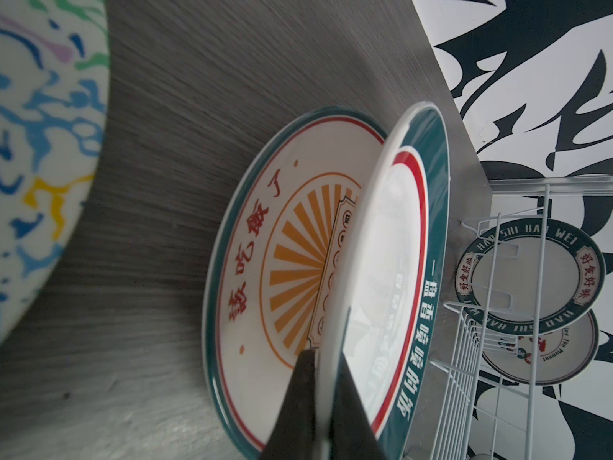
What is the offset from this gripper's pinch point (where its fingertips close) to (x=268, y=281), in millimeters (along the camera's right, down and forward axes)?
(-24, -22, 42)

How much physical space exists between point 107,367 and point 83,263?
3.7 centimetres

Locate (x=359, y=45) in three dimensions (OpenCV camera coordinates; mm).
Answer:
(41, -133, 191)

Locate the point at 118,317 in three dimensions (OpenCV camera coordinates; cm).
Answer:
(-6.8, 2.9, 9.9)

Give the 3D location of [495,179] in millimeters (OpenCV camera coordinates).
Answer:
(534, -133, 694)

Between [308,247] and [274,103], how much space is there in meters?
0.080

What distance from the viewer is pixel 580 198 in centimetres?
59.6

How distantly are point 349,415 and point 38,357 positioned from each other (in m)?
0.095

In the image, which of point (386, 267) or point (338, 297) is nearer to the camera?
point (338, 297)

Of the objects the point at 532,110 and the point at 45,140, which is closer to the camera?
the point at 45,140

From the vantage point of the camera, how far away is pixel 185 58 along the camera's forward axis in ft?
0.347

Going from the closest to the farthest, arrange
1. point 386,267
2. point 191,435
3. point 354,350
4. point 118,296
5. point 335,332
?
point 335,332
point 118,296
point 191,435
point 354,350
point 386,267

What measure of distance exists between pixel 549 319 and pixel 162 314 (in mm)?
416

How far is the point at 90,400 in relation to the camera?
0.095 meters

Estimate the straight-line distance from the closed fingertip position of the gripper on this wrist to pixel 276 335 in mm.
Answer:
53

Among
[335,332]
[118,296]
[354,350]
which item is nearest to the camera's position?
[335,332]

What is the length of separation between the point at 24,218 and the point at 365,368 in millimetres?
173

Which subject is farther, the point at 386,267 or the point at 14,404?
the point at 386,267

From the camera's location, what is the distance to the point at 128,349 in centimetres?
10.2

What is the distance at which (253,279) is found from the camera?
0.424 ft

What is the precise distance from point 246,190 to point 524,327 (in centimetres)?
39.5

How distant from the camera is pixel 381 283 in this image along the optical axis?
17.5 centimetres

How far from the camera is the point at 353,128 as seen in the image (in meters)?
0.163

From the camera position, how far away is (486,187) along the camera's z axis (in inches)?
23.73

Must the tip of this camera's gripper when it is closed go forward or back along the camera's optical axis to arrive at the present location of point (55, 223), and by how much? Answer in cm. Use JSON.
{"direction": "back", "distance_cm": 2.1}

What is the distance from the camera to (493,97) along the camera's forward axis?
1.332 ft

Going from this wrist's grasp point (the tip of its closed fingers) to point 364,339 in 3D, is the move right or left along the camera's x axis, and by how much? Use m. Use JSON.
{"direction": "right", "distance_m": 0.033}
